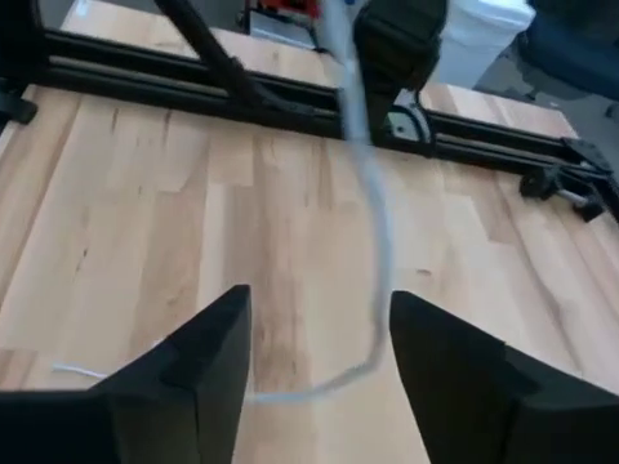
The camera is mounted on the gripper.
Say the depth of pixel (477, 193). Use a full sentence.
From where the picture was taken, pixel (477, 193) is about 512 mm away.
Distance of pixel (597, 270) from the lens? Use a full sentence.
The range from the camera to pixel (597, 270) is 495 mm.
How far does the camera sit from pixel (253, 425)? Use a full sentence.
Pixel (253, 425) lies at roughly 277 mm from the camera.
